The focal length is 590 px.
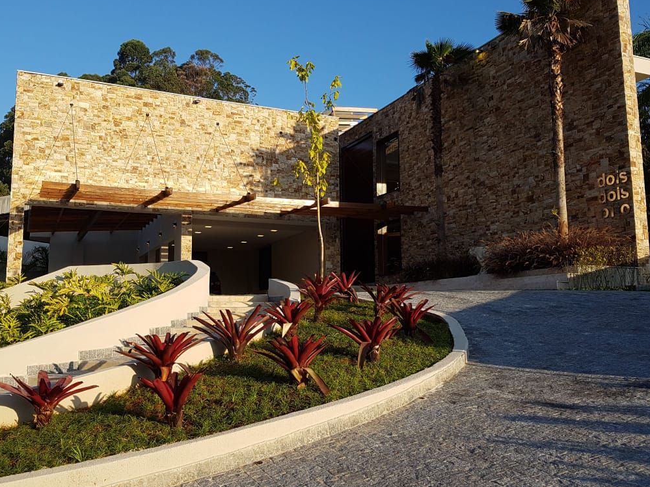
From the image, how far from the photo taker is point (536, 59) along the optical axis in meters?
16.2

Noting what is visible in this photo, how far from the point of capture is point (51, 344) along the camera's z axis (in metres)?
6.38

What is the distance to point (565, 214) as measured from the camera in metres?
14.4

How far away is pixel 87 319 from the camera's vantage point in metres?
7.57

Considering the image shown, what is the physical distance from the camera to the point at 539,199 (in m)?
15.7

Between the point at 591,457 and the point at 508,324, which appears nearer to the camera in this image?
the point at 591,457

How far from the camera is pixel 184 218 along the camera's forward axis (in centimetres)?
1974

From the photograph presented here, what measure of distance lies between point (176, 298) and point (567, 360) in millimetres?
4995

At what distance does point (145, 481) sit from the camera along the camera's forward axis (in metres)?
4.21

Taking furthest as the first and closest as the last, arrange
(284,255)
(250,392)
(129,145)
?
(284,255) > (129,145) > (250,392)

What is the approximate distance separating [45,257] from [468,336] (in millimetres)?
22766

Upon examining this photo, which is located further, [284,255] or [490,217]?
[284,255]

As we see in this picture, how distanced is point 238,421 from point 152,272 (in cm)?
572

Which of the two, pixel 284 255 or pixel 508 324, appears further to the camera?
pixel 284 255

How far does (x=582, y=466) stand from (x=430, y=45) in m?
16.9

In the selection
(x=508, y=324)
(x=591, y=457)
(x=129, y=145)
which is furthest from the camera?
(x=129, y=145)

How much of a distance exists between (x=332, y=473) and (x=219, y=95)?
45028 mm

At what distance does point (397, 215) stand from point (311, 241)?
3.64 metres

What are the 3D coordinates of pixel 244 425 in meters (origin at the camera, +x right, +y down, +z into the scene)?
(-0.67, 1.49, 4.93)

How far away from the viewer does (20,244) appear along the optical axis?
17.6 m

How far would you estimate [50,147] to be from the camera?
59.8 ft

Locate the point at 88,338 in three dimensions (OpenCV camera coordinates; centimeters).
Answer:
(-270, 108, 673)

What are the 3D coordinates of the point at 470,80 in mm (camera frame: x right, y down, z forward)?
(4546, -5108, 18603)
